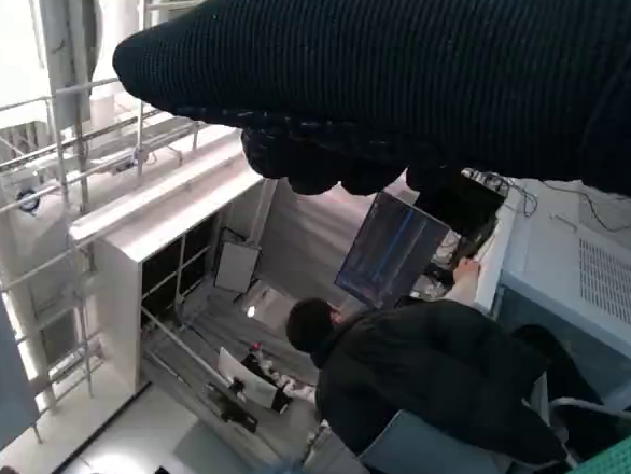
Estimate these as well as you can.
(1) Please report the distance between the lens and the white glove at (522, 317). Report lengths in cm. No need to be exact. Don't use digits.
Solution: White glove not visible.
(2) How far away from the viewer does the glove at (401, 75) sit? Report lengths in cm. No need to be exact. Don't use digits.
Solution: Six centimetres.
(3) Let me know the depth of point (375, 94). Report lengths in cm. No need to be exact. Don't use digits.
Solution: Seven centimetres.
